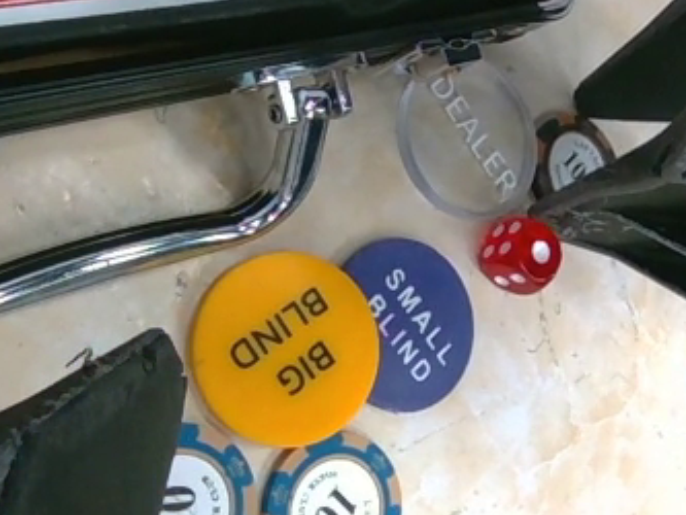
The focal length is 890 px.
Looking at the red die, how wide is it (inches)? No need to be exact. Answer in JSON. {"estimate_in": 1}
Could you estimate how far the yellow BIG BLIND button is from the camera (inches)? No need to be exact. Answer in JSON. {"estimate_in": 9}
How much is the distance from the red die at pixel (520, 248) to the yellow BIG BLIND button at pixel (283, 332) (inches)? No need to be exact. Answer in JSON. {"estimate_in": 3}
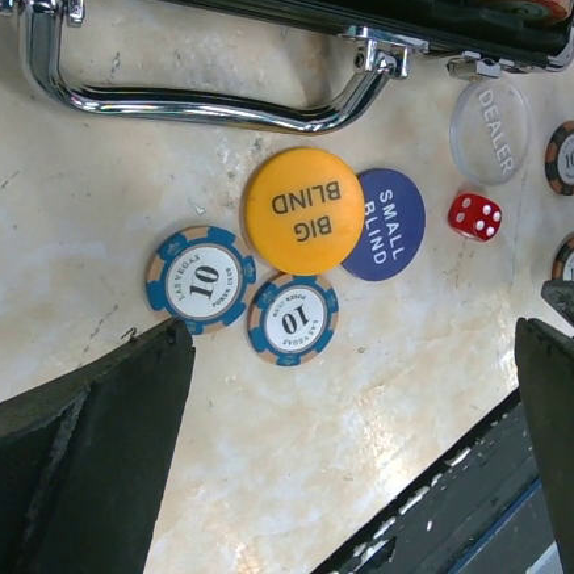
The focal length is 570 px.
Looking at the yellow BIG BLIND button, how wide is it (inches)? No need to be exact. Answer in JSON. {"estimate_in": 2}
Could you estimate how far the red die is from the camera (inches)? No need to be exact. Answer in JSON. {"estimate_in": 10}
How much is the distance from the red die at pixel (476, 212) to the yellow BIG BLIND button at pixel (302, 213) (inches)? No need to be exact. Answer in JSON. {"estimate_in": 3}
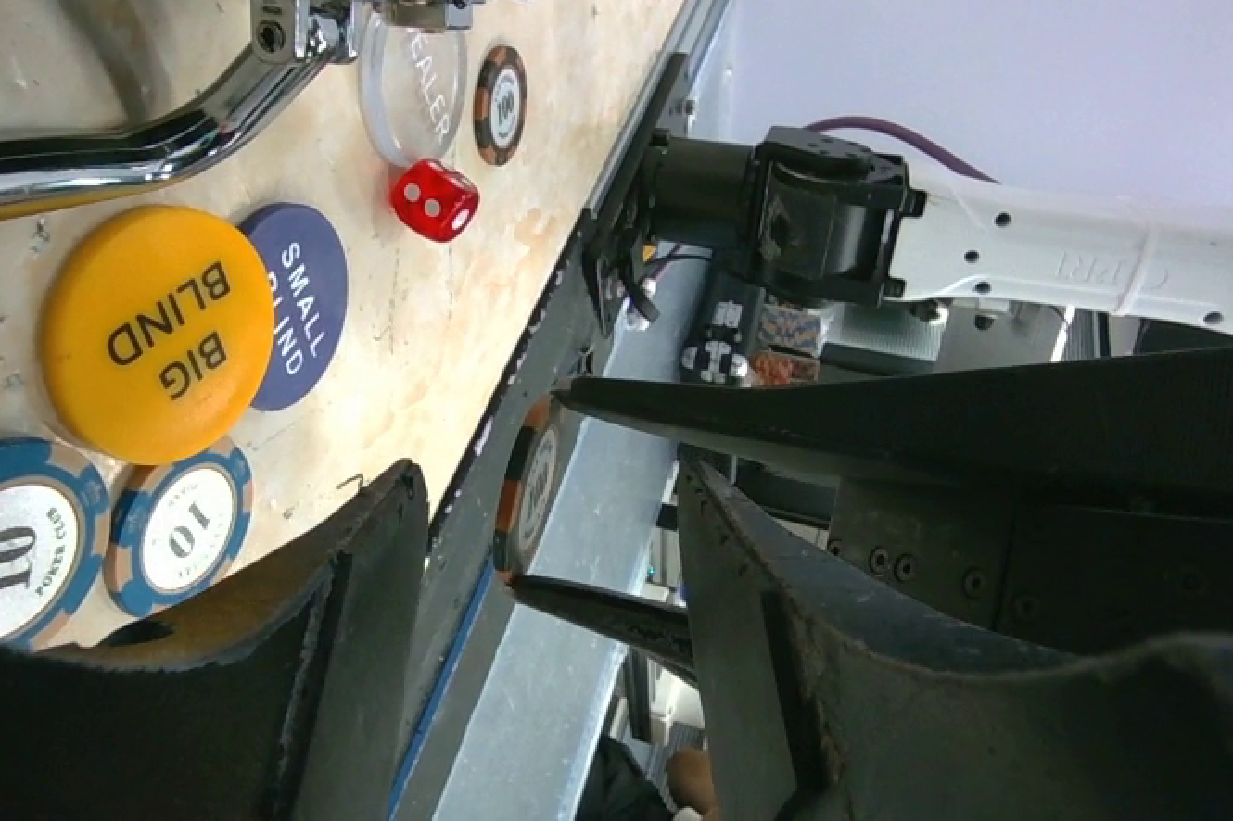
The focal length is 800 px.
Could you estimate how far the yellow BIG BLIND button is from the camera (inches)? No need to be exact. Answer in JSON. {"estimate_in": 6}
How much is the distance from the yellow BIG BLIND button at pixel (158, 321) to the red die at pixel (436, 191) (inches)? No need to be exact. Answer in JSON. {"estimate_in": 4}
